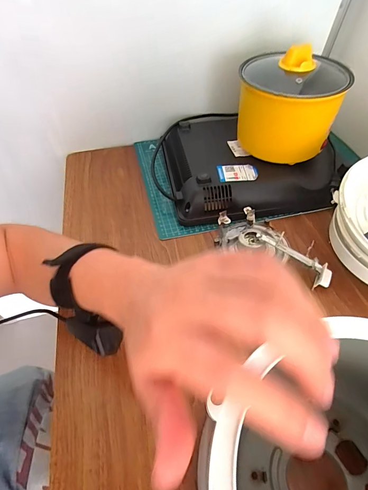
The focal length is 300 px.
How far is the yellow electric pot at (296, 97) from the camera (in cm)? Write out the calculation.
Opposite edges: (295, 44), (295, 164)
Physical size ~ 19.4 cm
Size in pixels = 164 - 44 = 120 px
Depth = focal length * physical size / size in pixels = 300 * 19.4 / 120 = 48.5 cm
